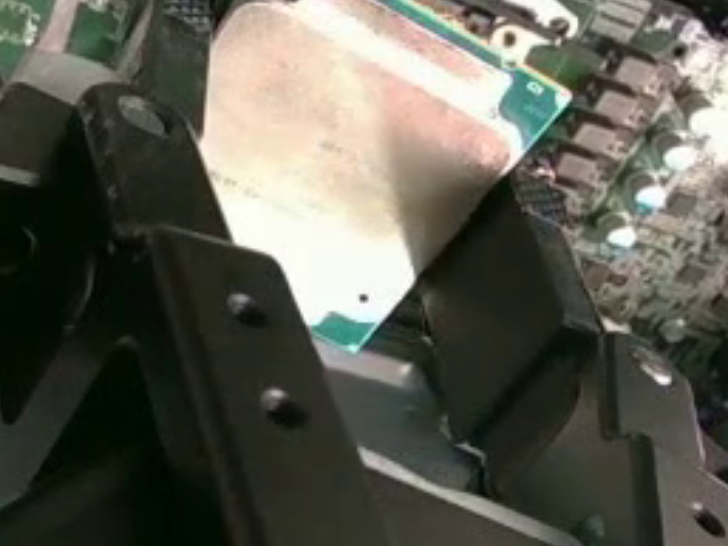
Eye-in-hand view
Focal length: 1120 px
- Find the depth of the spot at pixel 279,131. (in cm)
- 14.2cm.
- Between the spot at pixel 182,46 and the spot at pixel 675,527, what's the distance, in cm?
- 7.5cm.
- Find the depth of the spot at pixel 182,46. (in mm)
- 131mm.
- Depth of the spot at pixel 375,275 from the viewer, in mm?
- 157mm.
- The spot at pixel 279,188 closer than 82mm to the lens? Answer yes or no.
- No.
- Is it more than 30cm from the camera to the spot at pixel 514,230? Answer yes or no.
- No.
